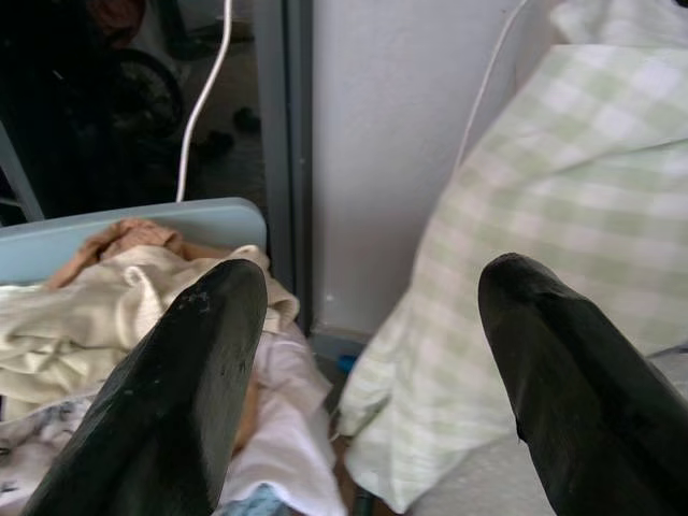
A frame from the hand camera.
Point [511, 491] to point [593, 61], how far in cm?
26.0 cm
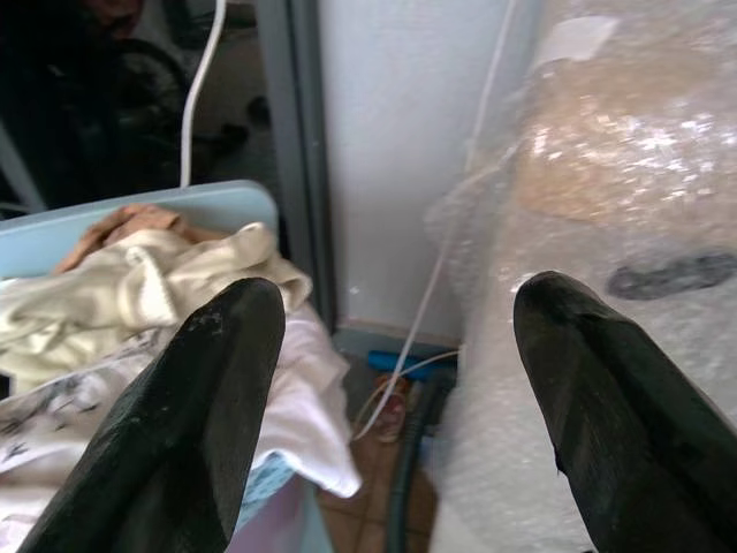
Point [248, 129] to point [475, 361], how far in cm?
83.7 cm
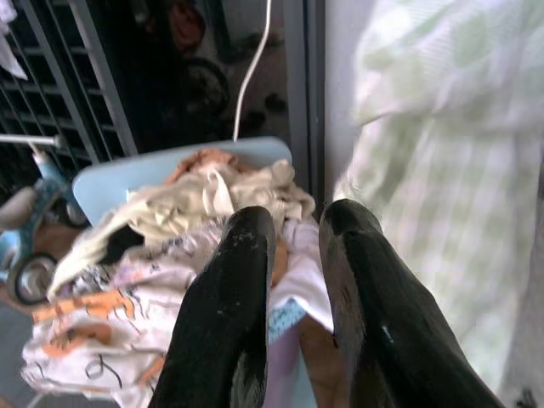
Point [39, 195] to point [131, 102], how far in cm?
44.4 cm
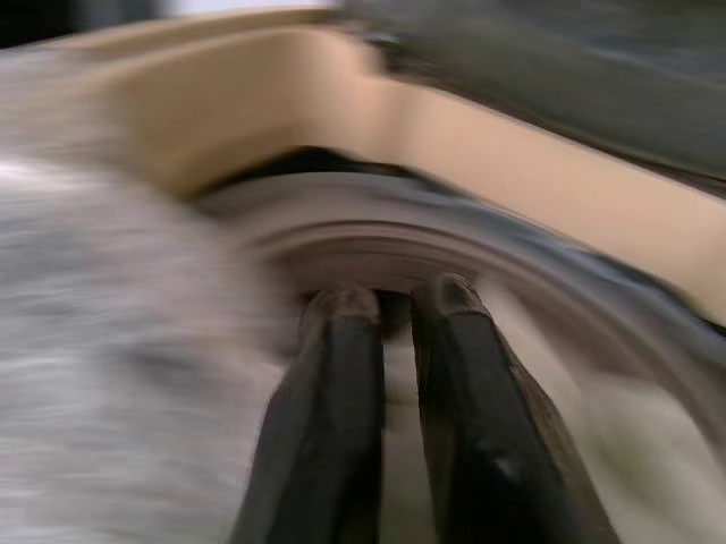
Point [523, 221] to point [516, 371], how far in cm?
39.1 cm
